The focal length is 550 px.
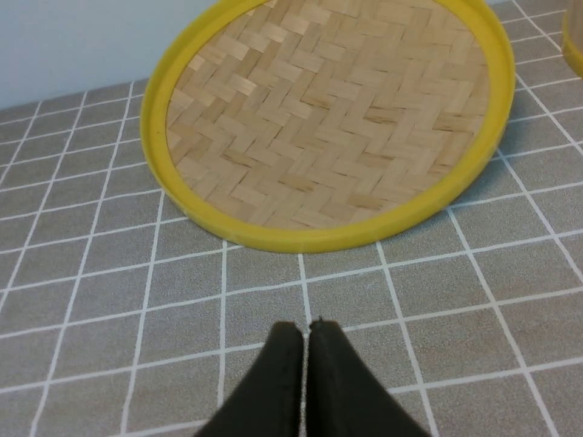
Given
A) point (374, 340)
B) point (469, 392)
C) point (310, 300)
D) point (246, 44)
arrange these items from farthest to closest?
point (246, 44) > point (310, 300) > point (374, 340) > point (469, 392)

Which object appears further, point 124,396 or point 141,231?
point 141,231

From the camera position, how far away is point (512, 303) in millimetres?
279

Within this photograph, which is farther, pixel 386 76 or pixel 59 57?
pixel 59 57

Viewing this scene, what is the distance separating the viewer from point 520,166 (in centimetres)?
35.8

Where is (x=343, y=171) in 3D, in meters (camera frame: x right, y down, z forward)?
(0.035, -0.032, 0.368)

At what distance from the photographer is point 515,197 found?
0.34m

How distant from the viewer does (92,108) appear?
1.708 ft

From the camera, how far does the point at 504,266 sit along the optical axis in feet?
0.98

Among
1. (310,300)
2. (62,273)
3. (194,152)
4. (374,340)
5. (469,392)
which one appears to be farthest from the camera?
(194,152)

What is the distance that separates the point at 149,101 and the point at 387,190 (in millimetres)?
185

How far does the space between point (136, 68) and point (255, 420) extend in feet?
1.73

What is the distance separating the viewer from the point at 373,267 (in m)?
0.31

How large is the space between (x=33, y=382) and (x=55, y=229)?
0.430 feet

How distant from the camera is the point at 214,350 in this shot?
11.31 inches

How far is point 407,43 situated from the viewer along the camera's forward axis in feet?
1.35

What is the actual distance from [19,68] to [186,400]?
41.6 cm

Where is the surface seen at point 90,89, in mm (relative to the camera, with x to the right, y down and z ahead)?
(-202, -130, 557)

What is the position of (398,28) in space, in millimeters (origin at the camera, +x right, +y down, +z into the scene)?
(81, -145, 421)

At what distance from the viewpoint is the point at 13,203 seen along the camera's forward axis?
0.42 meters

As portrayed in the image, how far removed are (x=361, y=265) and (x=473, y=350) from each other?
79 millimetres

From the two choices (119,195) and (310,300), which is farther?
(119,195)

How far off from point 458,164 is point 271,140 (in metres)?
0.13
